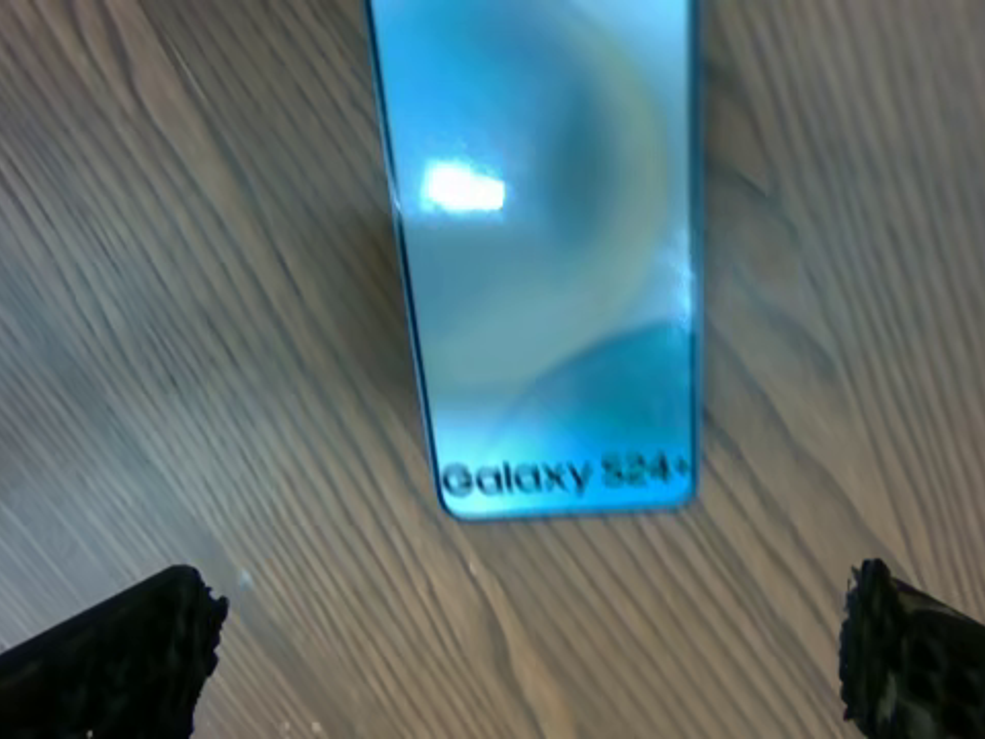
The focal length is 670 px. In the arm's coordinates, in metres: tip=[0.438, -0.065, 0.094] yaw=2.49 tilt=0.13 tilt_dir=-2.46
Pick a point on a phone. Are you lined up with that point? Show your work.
Phone: at (538, 93)
Where the gripper would land: (524, 389)
Error right in the picture ≈ 0.002 m
Error up in the picture ≈ 0.075 m
Picture right, in the arm's axes = (cos(yaw), sin(yaw)) = (cos(2.49), sin(2.49)) = (-0.795, 0.606)
Picture up, in the arm's axes = (-sin(yaw), cos(yaw)) = (-0.606, -0.795)
Move = error right · picture right + error up · picture up = 0.002 · (-0.795, 0.606) + 0.075 · (-0.606, -0.795) = (-0.047, -0.058) m
New position = tip + move = (0.438, -0.065) + (-0.047, -0.058) = (0.391, -0.123) m
Length of the move = √((-0.047)² + (-0.058)²) = 0.075 m
Lined up (within 0.02 m)? 0.075 ≥ 0.02, so no
